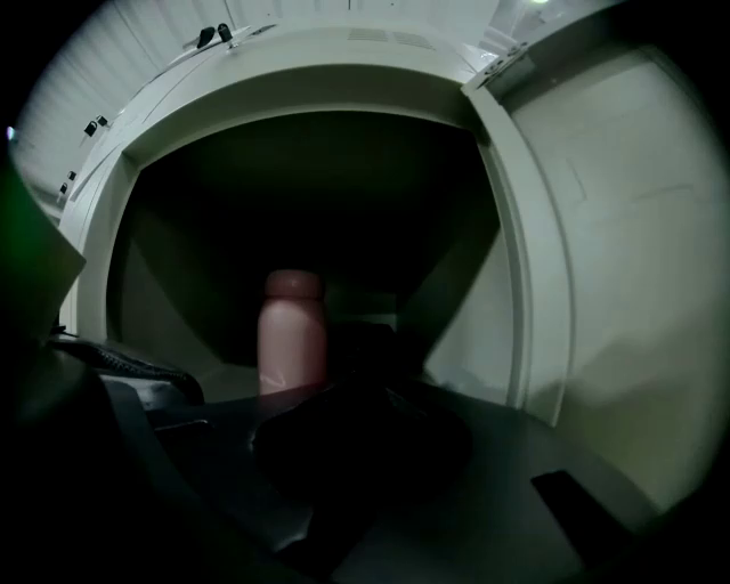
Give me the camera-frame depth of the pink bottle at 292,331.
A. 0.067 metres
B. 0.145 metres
B.
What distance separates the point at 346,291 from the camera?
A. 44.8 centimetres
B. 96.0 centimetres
A.
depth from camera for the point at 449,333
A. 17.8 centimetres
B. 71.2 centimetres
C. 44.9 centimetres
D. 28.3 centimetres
A.
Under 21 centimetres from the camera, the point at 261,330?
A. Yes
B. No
A.
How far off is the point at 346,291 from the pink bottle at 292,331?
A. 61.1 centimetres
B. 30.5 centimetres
B.
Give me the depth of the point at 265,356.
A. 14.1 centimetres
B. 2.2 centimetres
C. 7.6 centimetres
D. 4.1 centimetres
A.
